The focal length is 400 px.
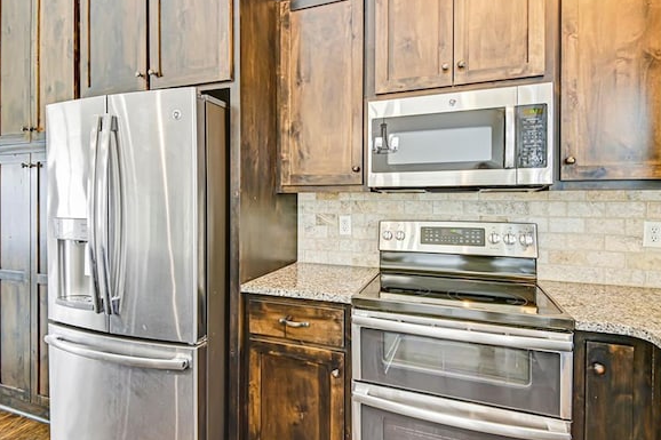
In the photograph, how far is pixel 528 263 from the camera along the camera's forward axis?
1879mm

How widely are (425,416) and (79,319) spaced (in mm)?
1601

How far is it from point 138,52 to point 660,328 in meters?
2.39

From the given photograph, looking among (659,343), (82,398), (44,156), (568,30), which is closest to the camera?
(659,343)

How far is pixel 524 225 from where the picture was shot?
1889 mm

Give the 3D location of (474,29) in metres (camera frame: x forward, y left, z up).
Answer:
(1.68, -0.61, 0.82)

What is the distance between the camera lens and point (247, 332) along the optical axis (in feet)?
5.90

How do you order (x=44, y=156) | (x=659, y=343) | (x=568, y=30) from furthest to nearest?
(x=44, y=156) → (x=568, y=30) → (x=659, y=343)

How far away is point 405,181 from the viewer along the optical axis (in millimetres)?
1783

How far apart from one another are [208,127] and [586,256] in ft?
5.90

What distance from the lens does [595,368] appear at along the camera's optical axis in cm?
131

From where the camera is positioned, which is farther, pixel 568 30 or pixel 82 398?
pixel 82 398

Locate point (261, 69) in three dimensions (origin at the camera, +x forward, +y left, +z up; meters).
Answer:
(1.92, 0.34, 0.74)

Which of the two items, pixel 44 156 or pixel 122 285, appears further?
pixel 44 156

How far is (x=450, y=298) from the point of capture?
5.21ft

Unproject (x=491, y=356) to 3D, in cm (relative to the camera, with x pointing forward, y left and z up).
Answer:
(143, -57, -48)

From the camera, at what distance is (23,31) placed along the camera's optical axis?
7.44ft

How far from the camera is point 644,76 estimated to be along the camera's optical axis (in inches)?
59.2

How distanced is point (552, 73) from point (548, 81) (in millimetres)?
37

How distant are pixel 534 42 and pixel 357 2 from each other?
83 cm

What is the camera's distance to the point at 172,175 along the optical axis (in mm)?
1640

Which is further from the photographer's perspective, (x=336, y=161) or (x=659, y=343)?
(x=336, y=161)

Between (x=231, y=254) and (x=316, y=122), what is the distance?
30.7 inches
